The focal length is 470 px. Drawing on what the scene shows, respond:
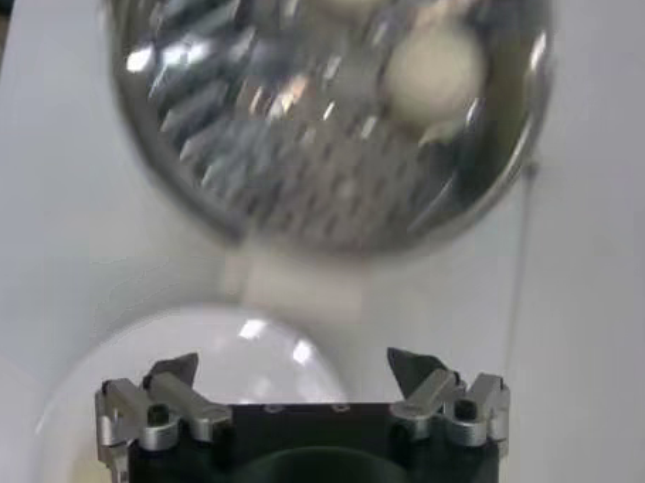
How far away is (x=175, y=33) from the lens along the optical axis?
321 mm

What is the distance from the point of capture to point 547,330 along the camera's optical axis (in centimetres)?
60.2

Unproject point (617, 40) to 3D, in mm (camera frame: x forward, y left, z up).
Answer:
(661, -385, 265)

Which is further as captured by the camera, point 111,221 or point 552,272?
point 552,272

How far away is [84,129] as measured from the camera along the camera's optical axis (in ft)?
1.42

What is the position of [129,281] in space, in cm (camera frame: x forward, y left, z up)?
(43.8, 18.9, -3.9)

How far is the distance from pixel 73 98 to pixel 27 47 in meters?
0.06

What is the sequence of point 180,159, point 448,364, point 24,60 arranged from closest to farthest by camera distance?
point 180,159 < point 24,60 < point 448,364

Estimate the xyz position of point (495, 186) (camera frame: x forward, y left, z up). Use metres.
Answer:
(0.326, -0.114, 0.037)

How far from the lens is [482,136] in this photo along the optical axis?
0.37 metres

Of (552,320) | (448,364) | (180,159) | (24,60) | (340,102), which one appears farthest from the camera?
(552,320)

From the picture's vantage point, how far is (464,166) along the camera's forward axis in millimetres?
370

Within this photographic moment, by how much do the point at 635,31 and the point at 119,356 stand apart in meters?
0.76

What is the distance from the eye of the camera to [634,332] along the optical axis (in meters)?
0.65

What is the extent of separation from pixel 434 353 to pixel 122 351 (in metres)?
0.34

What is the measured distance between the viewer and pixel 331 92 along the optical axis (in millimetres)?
358

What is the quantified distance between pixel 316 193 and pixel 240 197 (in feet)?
0.19

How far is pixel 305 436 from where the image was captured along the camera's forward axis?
0.15m

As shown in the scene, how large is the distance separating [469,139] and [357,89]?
0.311ft

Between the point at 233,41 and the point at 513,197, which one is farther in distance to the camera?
the point at 513,197

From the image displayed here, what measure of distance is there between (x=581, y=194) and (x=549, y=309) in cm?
15.5

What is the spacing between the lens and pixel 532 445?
58.2 centimetres

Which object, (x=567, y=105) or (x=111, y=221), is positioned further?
(x=567, y=105)
